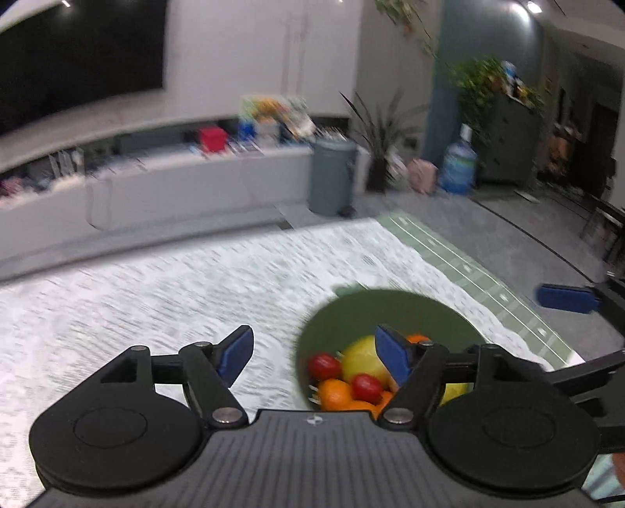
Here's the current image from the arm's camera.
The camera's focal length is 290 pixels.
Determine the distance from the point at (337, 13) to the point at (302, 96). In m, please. 0.65m
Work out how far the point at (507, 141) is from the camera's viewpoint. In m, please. 2.19m
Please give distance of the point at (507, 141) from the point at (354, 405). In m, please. 2.98m
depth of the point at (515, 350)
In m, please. 0.34m
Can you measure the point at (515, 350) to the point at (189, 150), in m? 1.70m
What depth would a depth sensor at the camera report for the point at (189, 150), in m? 1.47m
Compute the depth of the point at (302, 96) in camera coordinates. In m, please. 1.60m
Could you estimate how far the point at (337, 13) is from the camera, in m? 1.34m
